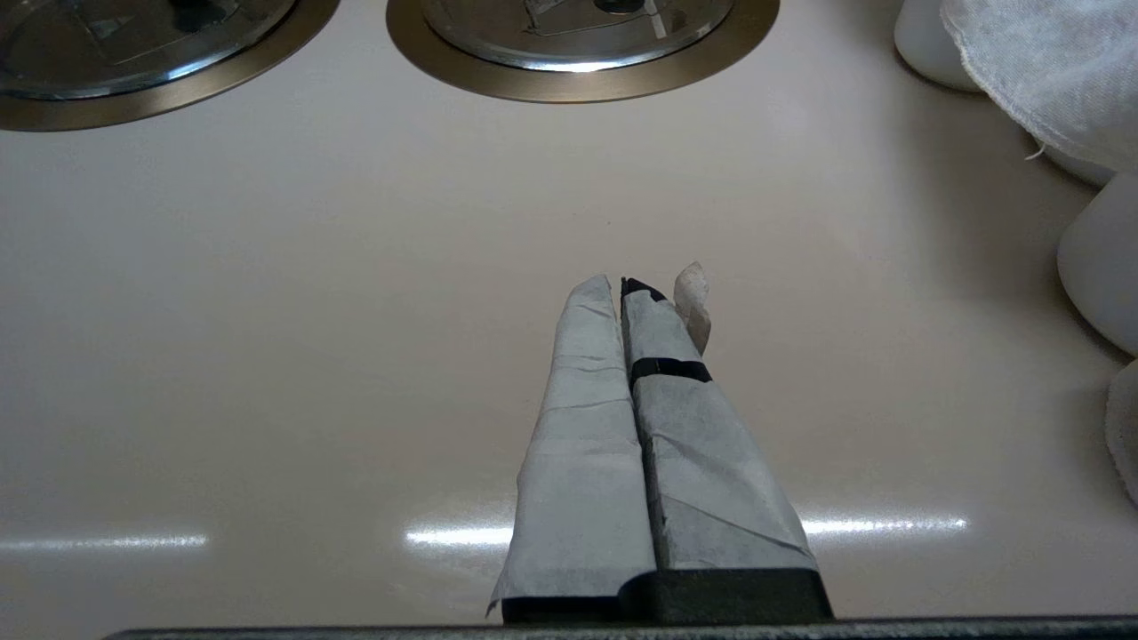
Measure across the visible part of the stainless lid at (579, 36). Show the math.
Actual size ≈ 19.2 cm
Opposite edges: (441, 36), (704, 36)
Size in the image = 704 - 441 = 263 px
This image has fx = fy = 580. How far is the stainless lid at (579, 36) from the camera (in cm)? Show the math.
Depth = focal length * actual size / size in the image = 580 * 19.2 / 263 = 42.3 cm
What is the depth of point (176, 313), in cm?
28.8
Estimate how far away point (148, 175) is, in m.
0.355
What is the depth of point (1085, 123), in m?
0.210
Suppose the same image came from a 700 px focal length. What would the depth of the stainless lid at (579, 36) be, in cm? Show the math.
Depth = focal length * actual size / size in the image = 700 * 19.2 / 263 = 51.1 cm
